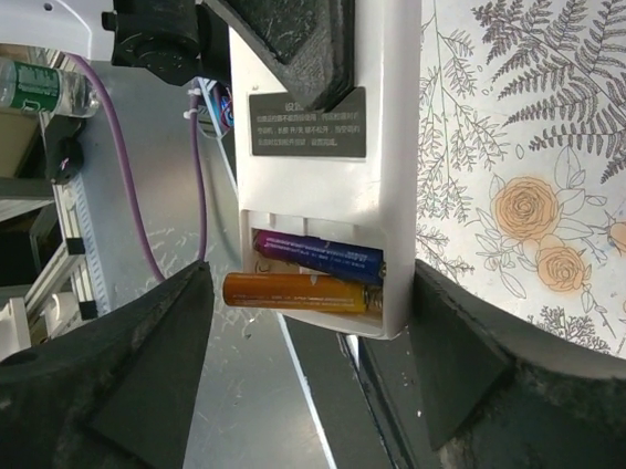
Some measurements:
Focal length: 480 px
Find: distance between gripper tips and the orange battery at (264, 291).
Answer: 1.8 centimeters
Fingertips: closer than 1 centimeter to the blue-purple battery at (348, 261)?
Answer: no
